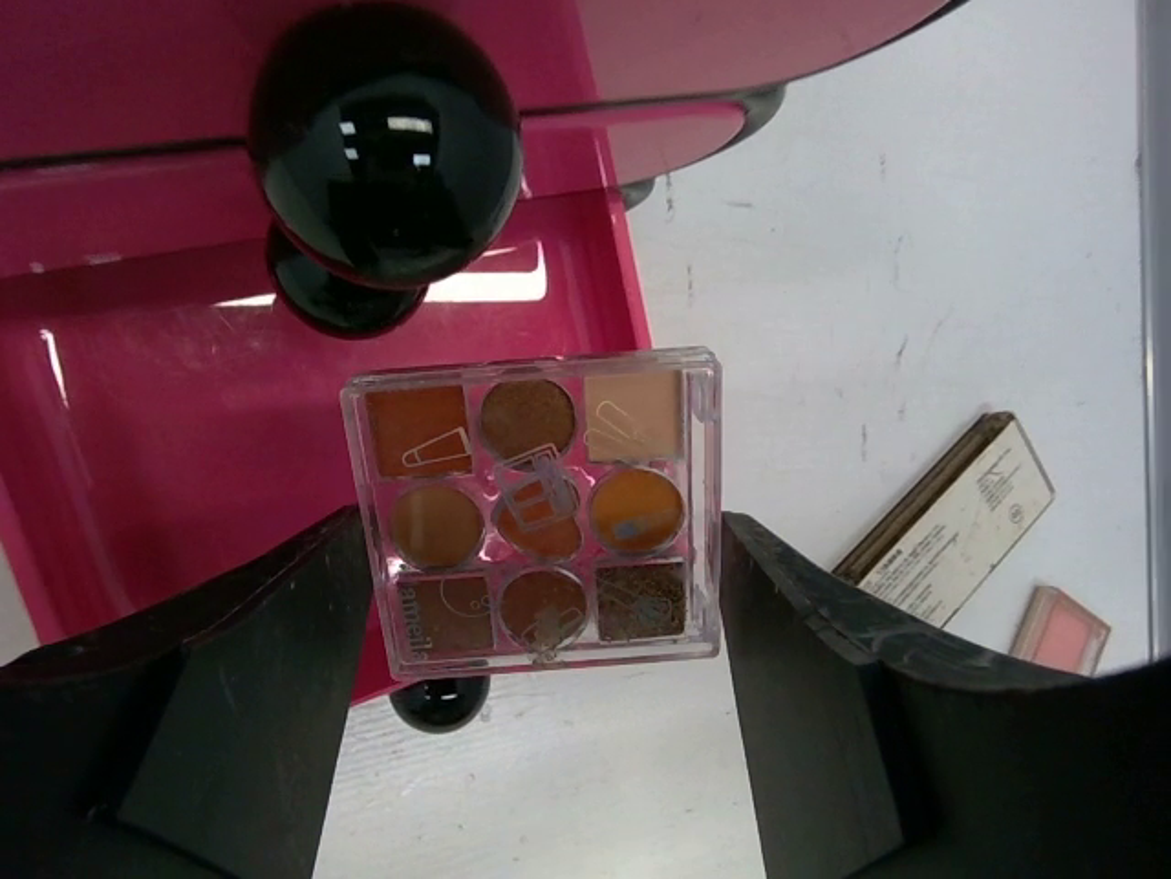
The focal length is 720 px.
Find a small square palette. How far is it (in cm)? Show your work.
Pixel: (538, 495)
Opposite edges: (366, 527), (718, 501)
Span in the image = √((718 − 366)² + (527 − 501)²) = 353 px
Physical span ≈ 6.9 cm
Distance from the camera = focal length × physical span / span in the image = 720 × 6.9 / 353 = 14.1 cm
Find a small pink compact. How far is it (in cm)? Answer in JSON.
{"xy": [1063, 636], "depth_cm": 34.0}
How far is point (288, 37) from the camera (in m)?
0.074
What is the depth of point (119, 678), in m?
0.065
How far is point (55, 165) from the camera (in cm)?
9.6
